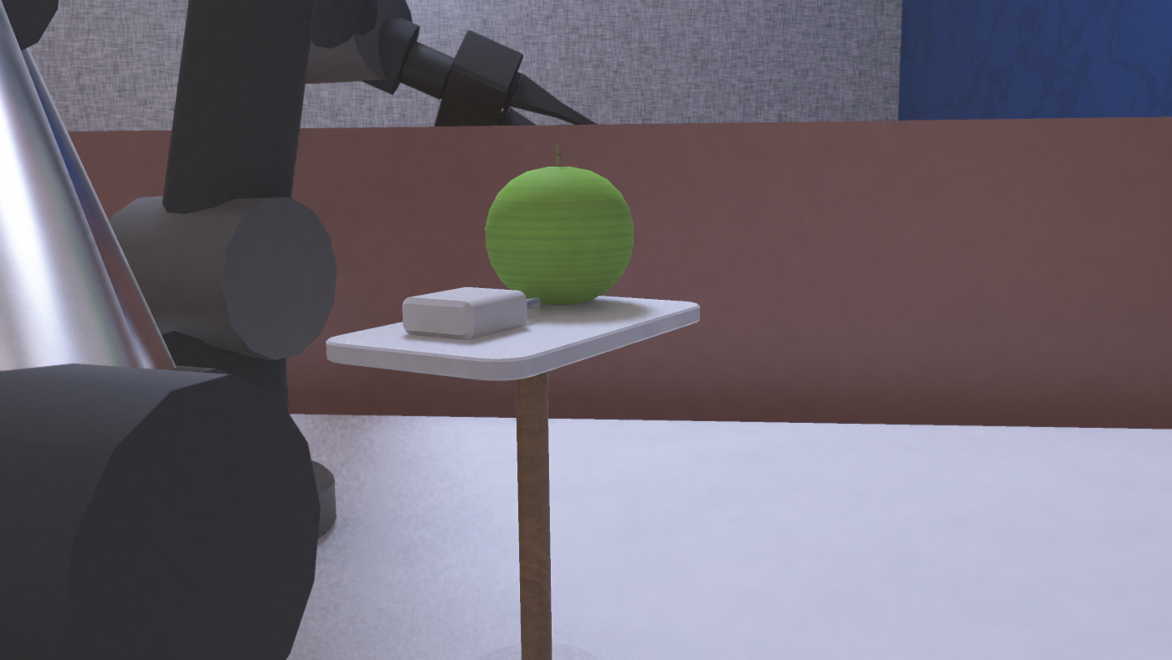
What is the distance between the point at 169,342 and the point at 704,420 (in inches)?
22.74

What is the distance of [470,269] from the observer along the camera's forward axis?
3.610ft

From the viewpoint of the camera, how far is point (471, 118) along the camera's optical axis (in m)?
1.134

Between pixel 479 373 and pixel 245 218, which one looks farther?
pixel 245 218

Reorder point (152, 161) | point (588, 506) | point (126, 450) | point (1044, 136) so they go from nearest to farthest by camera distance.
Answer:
point (126, 450) → point (588, 506) → point (1044, 136) → point (152, 161)

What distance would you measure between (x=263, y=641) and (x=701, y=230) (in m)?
0.866

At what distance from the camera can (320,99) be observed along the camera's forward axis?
12.345 feet

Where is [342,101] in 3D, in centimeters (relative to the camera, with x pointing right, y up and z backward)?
(-84.9, 79.6, -377.5)

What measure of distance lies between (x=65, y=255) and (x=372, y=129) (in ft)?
2.769

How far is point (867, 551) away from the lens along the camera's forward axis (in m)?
0.672

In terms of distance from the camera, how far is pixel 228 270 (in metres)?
0.628

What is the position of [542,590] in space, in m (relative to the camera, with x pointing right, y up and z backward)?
(-0.020, -0.118, -0.489)

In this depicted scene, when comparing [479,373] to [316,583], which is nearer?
[479,373]

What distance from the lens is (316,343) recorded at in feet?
3.711

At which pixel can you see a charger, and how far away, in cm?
(465, 312), 42.0 cm

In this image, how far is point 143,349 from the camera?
49.2 cm

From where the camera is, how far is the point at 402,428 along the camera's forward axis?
38.92 inches

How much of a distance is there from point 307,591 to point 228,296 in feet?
1.346
